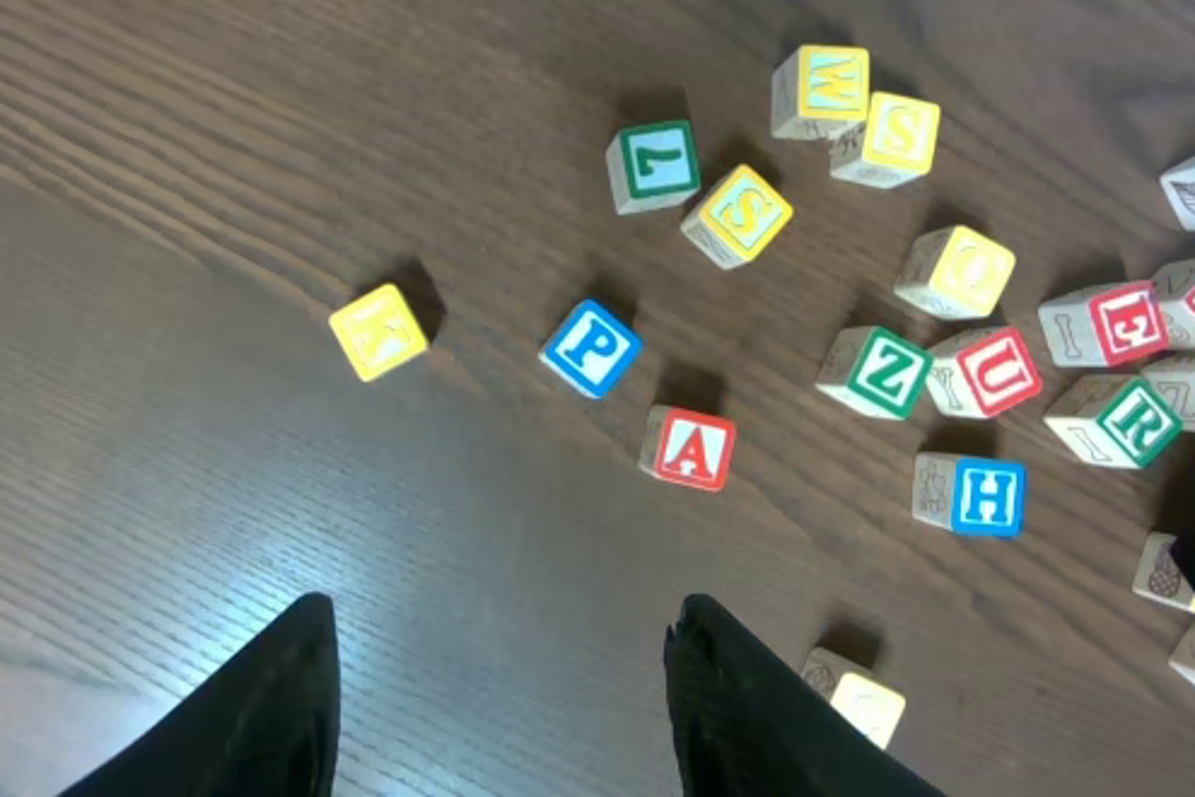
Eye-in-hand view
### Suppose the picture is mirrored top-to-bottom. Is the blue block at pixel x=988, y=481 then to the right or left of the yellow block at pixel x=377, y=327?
Right

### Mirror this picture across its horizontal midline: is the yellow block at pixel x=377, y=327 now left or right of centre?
Left

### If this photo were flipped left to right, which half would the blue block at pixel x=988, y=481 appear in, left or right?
Left

